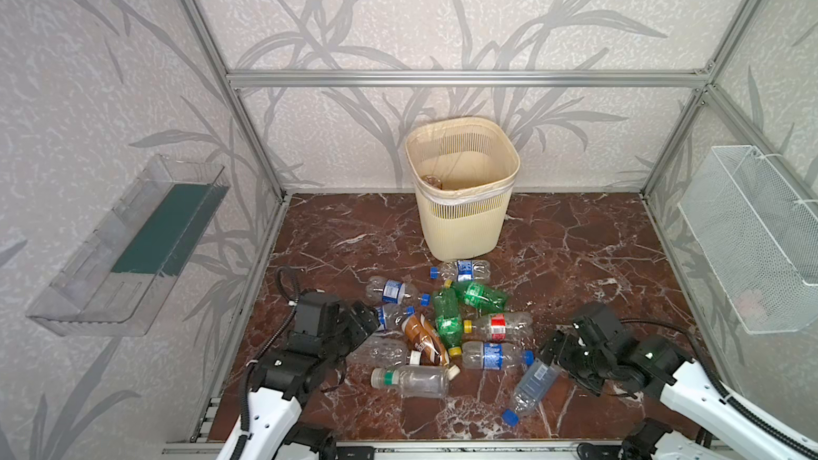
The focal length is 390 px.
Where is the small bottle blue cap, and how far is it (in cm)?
(457, 270), 100.9 cm
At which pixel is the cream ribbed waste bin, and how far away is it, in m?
(465, 171), 1.105 m
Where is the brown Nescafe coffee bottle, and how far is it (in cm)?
(419, 326), 88.3 cm
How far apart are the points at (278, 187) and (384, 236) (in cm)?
41.3
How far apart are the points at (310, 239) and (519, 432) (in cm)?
74.5
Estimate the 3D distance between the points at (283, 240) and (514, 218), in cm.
68.6
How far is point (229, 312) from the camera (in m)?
1.01
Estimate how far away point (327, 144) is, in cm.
115.0
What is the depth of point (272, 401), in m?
0.51
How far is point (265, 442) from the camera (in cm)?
47.3
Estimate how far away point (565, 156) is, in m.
1.20
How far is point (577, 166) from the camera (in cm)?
122.8
